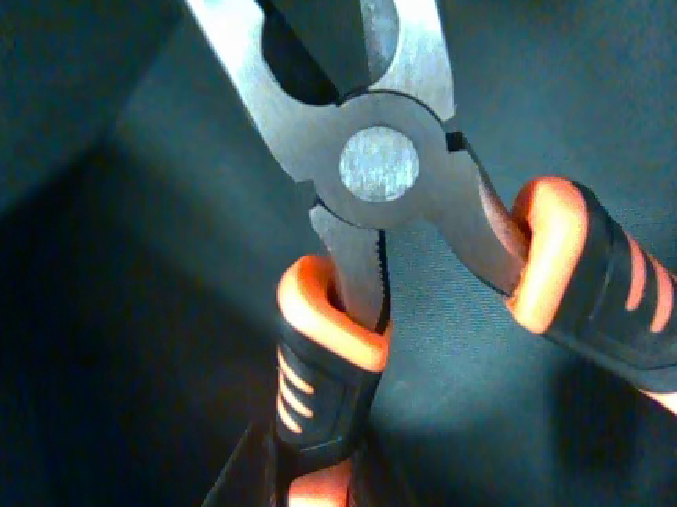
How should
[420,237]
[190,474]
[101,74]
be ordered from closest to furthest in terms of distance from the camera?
[101,74]
[420,237]
[190,474]

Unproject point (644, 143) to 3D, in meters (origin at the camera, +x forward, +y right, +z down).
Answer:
(0.132, 0.077, -0.028)

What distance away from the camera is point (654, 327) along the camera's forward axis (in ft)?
0.218

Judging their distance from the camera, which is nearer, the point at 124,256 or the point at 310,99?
the point at 310,99

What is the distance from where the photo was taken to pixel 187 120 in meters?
0.140

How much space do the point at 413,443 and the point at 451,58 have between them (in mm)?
114

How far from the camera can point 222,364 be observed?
6.19 inches

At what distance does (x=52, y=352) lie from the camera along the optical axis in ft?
0.491

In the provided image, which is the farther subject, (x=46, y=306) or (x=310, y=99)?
(x=46, y=306)

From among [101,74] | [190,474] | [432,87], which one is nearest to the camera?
[432,87]

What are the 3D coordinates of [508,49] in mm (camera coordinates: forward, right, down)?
(129, 42, -51)

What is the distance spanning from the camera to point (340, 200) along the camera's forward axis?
2.66 inches

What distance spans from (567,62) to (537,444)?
110 millimetres

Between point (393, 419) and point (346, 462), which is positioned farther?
point (393, 419)

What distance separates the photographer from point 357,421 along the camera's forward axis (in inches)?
2.94

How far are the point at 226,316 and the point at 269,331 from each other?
0.014m

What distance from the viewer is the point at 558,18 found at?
126 millimetres

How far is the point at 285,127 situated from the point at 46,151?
0.083 metres

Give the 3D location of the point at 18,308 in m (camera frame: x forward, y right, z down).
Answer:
(0.147, -0.096, 0.016)

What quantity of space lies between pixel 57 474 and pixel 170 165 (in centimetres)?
8.6

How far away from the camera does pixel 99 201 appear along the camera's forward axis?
14.9 centimetres

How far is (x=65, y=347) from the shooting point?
15.5cm

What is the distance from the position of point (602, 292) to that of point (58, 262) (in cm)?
15.0
